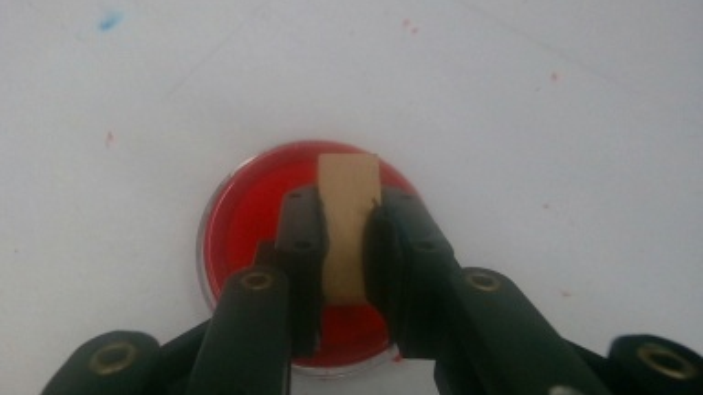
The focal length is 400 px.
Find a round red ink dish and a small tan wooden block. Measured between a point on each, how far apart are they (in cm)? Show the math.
Round red ink dish: at (242, 207), depth ≈ 13.1 cm
Small tan wooden block: at (348, 170), depth ≈ 9.8 cm
Gap across the image ≈ 3.3 cm
Depth gap = 13.1 - 9.8 = 3.3 cm
Straight-line distance = √(gap across the image² + depth gap²) = √(3.3² + 3.3²) = 4.7 cm
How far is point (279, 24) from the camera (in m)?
0.183
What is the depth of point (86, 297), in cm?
12.8
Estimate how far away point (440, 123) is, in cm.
17.1
